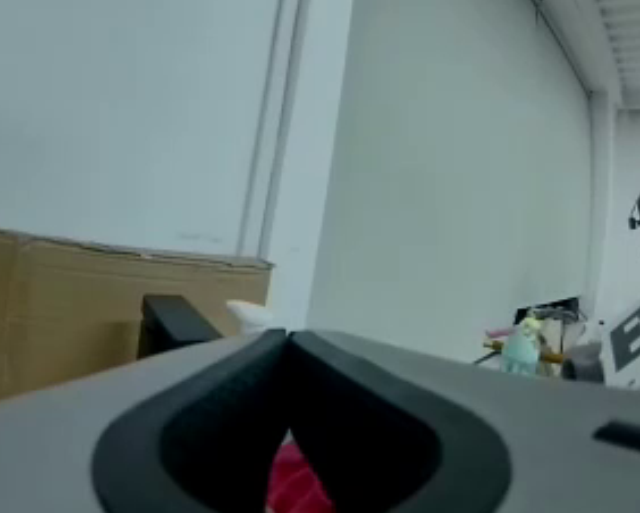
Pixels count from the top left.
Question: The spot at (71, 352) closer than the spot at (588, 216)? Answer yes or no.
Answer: Yes.

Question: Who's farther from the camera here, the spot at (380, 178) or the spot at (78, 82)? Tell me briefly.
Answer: the spot at (380, 178)

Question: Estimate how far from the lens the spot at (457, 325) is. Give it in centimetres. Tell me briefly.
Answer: Approximately 137.3 centimetres.

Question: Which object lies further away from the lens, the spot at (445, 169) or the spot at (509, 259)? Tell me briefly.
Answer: the spot at (509, 259)

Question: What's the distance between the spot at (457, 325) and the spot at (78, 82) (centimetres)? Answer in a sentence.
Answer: It's about 143.5 centimetres.

